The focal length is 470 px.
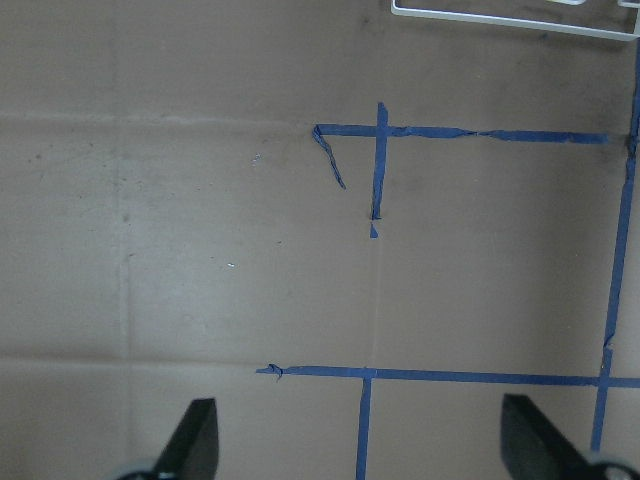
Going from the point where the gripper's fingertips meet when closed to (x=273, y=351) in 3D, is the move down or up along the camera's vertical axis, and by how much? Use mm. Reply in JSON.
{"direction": "down", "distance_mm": 55}

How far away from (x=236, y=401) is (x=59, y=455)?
7.87 inches

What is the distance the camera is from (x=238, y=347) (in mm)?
471

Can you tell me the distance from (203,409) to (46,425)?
45.5 centimetres

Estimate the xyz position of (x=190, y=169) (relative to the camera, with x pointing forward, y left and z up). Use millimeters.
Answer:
(448, 127, 68)

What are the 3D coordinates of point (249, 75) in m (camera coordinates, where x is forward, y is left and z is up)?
(0.436, 0.068, 0.154)

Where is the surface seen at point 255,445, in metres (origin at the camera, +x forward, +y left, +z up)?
(0.485, 0.069, -0.214)

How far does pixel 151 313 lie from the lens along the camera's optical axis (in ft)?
1.533

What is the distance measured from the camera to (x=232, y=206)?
452mm

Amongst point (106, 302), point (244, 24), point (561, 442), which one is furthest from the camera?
point (106, 302)

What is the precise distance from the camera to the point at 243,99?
439 mm

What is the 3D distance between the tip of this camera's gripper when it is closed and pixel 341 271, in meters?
0.301

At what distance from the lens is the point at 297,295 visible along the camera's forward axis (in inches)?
18.25

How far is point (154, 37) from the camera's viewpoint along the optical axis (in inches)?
17.02

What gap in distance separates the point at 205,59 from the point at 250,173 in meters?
0.113

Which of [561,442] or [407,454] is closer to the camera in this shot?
[561,442]

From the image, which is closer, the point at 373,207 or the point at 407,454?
the point at 373,207

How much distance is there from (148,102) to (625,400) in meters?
0.560

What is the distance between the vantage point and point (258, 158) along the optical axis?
1.464ft

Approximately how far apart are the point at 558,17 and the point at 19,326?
1.978 feet

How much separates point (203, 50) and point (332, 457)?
0.425 m

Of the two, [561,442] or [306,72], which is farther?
[306,72]

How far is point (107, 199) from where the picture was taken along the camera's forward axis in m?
0.452

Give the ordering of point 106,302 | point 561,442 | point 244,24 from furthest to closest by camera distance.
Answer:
point 106,302
point 244,24
point 561,442

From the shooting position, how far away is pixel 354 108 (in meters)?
0.439

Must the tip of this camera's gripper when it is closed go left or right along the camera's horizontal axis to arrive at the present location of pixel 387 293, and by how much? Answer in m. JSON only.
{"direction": "right", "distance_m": 0.053}

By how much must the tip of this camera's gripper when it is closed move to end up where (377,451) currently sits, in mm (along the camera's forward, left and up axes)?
(324, -46, -162)
